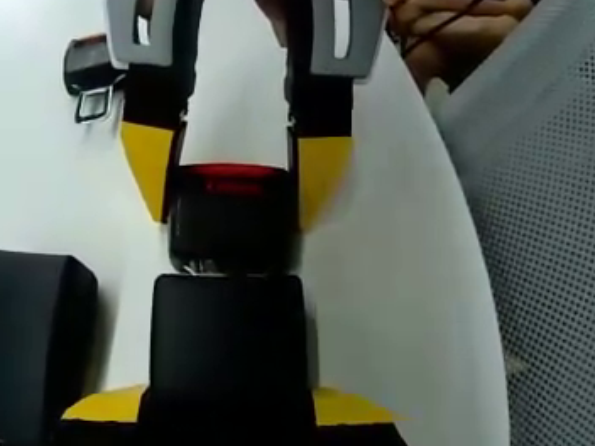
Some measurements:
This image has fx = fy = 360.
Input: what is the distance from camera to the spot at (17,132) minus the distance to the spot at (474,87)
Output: Close to -0.046 metres.
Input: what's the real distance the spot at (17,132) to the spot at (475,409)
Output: Roughly 0.299 metres.
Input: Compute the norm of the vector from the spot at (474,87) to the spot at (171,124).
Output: Best guess: 0.204 metres.
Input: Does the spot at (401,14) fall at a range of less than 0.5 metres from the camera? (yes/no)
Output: No.
